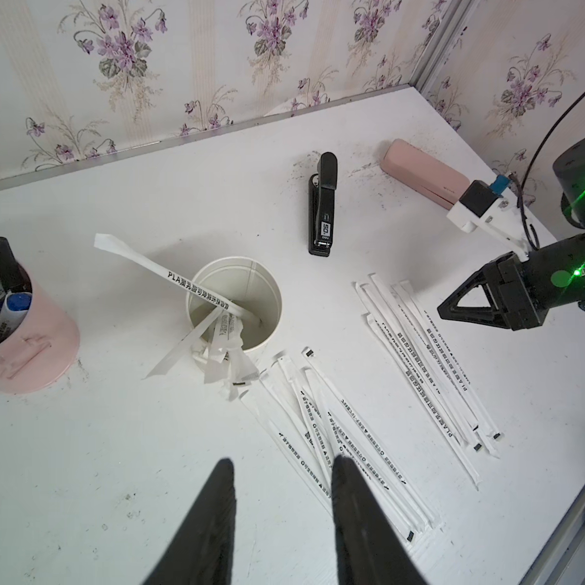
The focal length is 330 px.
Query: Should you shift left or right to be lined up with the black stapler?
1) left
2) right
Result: 2
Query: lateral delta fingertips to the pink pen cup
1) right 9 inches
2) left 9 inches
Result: 2
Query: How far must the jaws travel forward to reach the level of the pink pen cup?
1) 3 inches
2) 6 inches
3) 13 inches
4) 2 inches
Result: 2
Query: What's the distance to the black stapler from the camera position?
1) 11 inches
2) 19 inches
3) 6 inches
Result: 2
